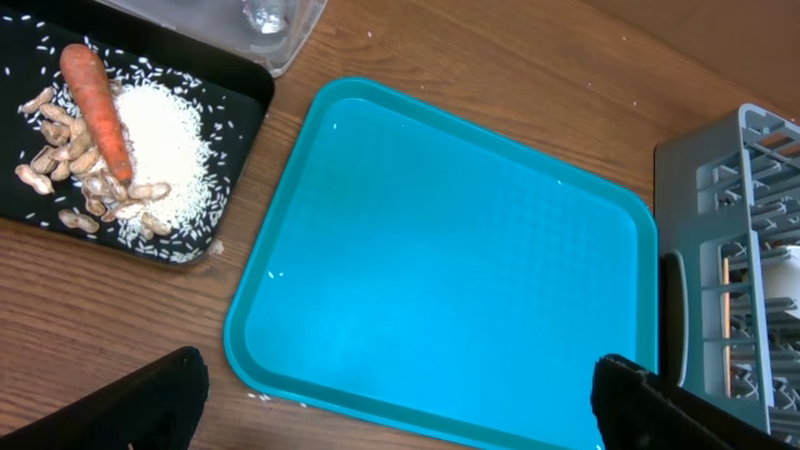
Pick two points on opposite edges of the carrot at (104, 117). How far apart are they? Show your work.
True size ≈ 12.0 cm
Edges: (71, 44), (132, 178)
Size in pixels = √((132 − 71)² + (178 − 44)²) = 147 px
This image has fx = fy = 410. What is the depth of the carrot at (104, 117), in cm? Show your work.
Depth = focal length × true size / size in pixels = 410 × 12.0 / 147 = 33.5 cm
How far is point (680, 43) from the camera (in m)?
0.608
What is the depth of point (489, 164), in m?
0.440
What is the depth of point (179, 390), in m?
0.084
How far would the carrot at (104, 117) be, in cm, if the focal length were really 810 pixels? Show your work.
Depth = focal length × true size / size in pixels = 810 × 12.0 / 147 = 66.1 cm
